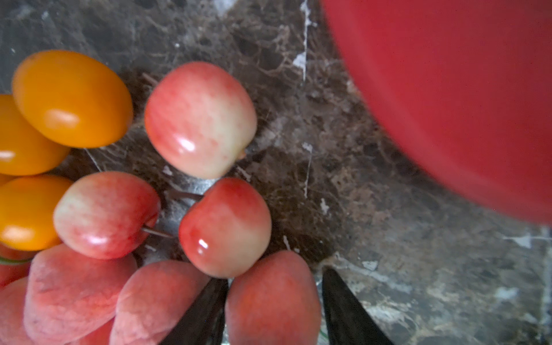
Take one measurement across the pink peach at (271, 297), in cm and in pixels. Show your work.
Physical size ≈ 3.7 cm
Endpoints: (227, 297), (318, 297)
Apparent size = 318 - 227 = 91 px
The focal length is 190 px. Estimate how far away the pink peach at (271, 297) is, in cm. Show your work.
Distance = focal length * physical size / apparent size = 190 * 3.7 / 91 = 7.7 cm
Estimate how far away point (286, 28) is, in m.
0.074
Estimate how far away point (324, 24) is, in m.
0.072
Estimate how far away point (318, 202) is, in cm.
9.1
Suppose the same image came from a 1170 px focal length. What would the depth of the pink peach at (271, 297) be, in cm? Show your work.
Distance = focal length * physical size / apparent size = 1170 * 3.7 / 91 = 47.6 cm
